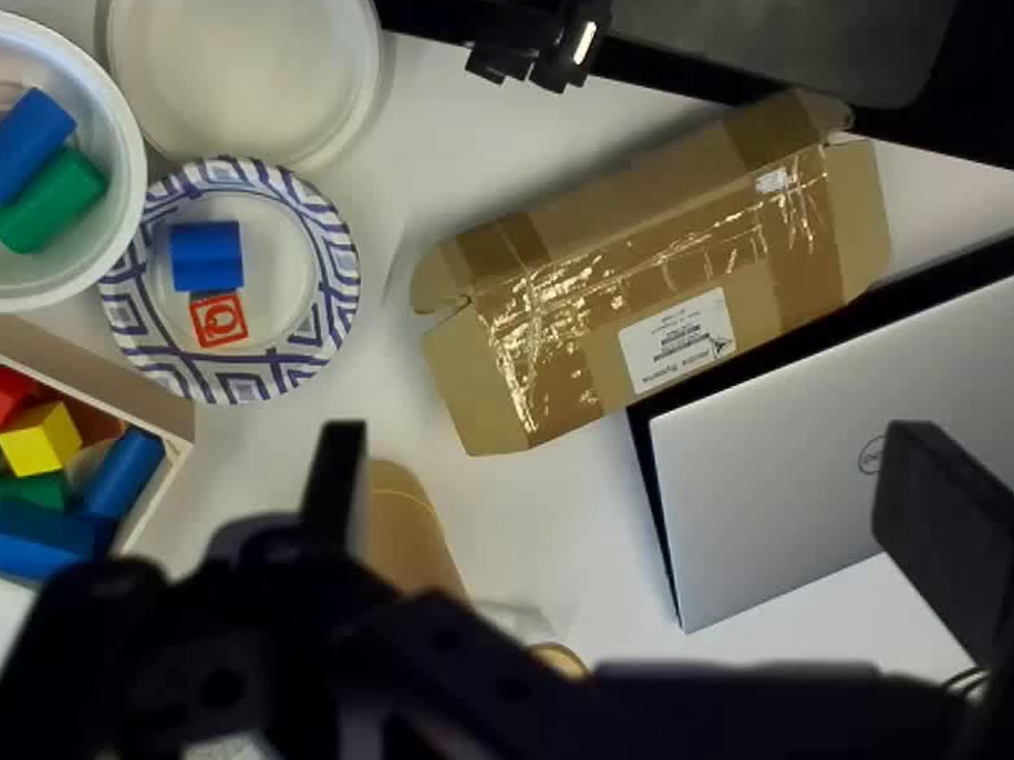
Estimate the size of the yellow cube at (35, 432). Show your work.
Physical size ≈ 3.8 cm
Edges: (25, 410), (53, 470)
Size in the image = sqrt((53 - 25)^2 + (470 - 410)^2) = 66 px
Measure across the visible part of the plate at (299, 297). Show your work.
Physical size ≈ 14.9 cm
Edges: (177, 392), (295, 176)
Size in the image = sqrt((295 - 177)^2 + (392 - 176)^2) = 246 px
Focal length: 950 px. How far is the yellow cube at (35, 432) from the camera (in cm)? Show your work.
Distance = focal length * physical size / size in the image = 950 * 3.8 / 66 = 54.7 cm
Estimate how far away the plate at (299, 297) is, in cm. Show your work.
Distance = focal length * physical size / size in the image = 950 * 14.9 / 246 = 57.5 cm
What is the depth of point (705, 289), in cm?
61.6
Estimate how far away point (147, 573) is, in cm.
10.9
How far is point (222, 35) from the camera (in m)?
0.541
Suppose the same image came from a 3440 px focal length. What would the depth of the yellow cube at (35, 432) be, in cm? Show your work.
Distance = focal length * physical size / size in the image = 3440 * 3.8 / 66 = 198.1 cm
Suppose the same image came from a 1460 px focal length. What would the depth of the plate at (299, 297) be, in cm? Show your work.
Distance = focal length * physical size / size in the image = 1460 * 14.9 / 246 = 88.4 cm
